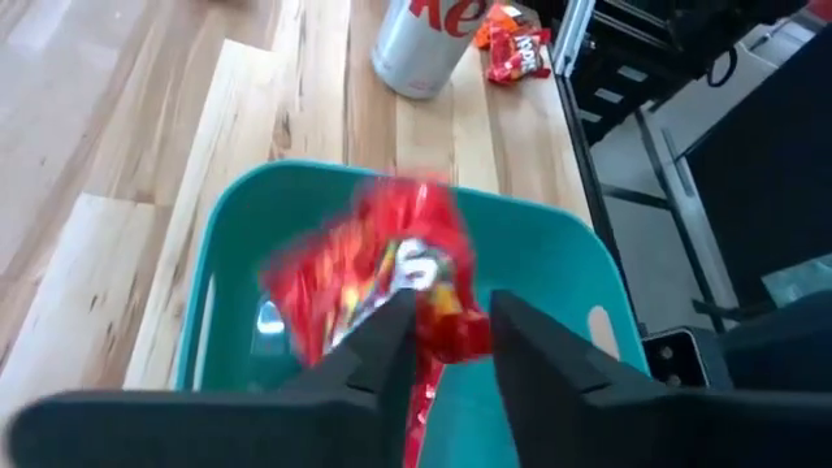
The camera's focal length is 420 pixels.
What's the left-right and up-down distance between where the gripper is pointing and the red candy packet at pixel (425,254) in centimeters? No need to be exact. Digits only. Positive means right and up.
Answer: (-1, 1)
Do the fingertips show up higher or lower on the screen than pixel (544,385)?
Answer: higher
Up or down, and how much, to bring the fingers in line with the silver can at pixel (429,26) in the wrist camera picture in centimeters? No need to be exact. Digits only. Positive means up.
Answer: 9
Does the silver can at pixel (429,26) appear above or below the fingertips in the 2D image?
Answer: above
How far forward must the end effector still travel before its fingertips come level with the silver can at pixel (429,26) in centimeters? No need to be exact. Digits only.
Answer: 22
